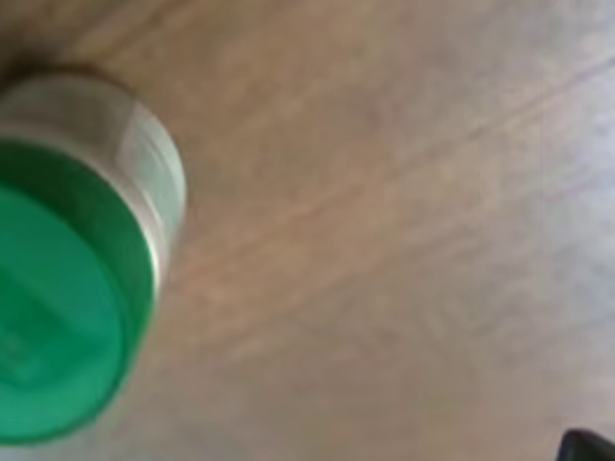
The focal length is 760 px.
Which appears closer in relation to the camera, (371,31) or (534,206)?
(371,31)

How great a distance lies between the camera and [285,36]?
20.7 centimetres

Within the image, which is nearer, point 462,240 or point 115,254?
point 115,254

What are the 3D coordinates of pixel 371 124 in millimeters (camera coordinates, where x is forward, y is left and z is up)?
(219, -17, 30)

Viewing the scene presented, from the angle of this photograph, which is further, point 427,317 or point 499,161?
point 427,317

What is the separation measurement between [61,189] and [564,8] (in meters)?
0.138

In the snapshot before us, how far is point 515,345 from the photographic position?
0.250m

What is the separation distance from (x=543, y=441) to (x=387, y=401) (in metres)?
0.052

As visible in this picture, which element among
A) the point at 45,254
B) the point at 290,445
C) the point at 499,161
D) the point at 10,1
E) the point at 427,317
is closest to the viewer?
the point at 45,254

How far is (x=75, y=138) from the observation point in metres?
0.165

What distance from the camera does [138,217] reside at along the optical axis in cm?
16.4

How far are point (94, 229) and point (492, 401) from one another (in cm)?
16.1

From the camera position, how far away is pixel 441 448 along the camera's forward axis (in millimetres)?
268

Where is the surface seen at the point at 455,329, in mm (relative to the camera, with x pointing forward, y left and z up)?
(248, -44, -30)

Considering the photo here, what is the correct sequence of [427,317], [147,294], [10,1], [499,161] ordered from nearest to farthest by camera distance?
[147,294] < [10,1] < [499,161] < [427,317]

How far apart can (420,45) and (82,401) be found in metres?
0.127

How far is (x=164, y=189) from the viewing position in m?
0.189

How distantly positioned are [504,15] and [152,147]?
0.098 meters

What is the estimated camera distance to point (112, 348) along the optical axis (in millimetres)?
152

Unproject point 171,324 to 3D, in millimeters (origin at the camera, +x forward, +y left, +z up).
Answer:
(247, 45, -31)

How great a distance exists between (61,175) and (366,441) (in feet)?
0.523

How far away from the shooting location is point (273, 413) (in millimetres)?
262

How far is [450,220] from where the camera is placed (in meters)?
0.232
